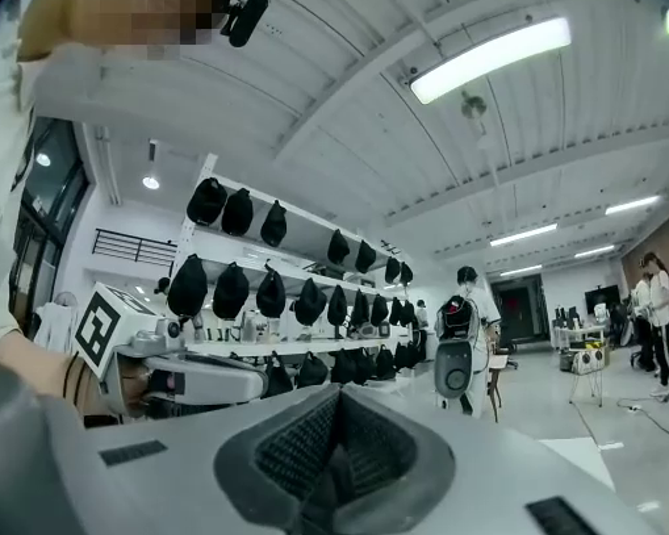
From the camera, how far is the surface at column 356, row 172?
90.7 in
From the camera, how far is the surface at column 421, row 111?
57.9 in
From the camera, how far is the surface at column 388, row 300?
68.3 in
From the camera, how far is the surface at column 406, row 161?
81.5 in
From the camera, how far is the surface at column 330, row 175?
92.3 in
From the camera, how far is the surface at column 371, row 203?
112.0 in
